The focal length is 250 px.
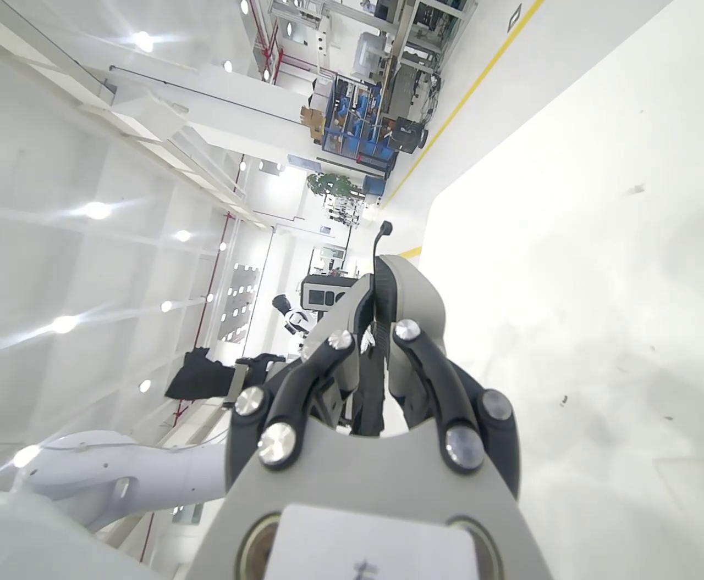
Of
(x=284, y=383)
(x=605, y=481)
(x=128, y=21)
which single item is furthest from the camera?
(x=128, y=21)

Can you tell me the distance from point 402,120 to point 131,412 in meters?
7.44

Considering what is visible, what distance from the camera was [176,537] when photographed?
14.916 ft

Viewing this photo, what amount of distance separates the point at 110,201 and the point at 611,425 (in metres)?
6.20

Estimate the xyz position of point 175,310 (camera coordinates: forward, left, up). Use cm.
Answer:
(575.7, 465.5, -90.7)

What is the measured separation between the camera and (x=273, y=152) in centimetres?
475.7

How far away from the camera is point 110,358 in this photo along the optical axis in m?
4.40

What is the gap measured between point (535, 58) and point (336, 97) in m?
3.66

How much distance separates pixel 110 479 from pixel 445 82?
12.963 feet

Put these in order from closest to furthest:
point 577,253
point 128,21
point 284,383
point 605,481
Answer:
point 284,383, point 605,481, point 577,253, point 128,21

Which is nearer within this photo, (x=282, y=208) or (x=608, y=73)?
(x=608, y=73)

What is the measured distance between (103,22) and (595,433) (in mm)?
6542

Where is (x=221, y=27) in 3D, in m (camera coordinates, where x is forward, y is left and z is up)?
(5.109, 3.152, 5.089)

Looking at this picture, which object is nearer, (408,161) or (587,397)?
(587,397)

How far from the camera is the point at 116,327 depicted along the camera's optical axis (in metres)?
4.46

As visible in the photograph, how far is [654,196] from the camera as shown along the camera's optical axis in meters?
0.20

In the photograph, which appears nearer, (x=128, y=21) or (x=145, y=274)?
(x=128, y=21)

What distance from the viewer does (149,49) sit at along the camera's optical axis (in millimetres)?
3995

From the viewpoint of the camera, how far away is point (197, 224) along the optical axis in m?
6.18

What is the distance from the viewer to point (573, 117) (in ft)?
0.99

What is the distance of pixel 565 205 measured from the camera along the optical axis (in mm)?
286

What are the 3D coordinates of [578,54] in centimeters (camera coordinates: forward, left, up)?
(117.4, -98.4, 104.5)

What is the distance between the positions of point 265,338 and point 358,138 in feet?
18.90
